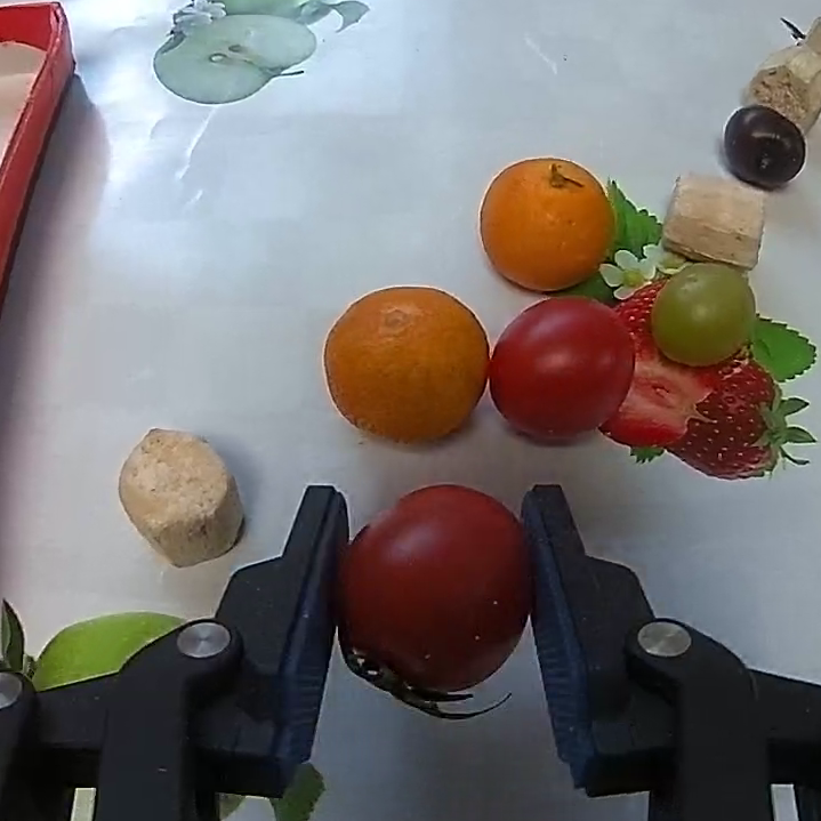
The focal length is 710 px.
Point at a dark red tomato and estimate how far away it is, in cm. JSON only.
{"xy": [564, 362], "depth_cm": 14.4}
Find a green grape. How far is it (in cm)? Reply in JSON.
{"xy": [703, 315], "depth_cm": 16.3}
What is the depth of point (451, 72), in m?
0.237
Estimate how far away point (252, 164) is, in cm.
20.7
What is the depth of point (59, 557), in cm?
13.8
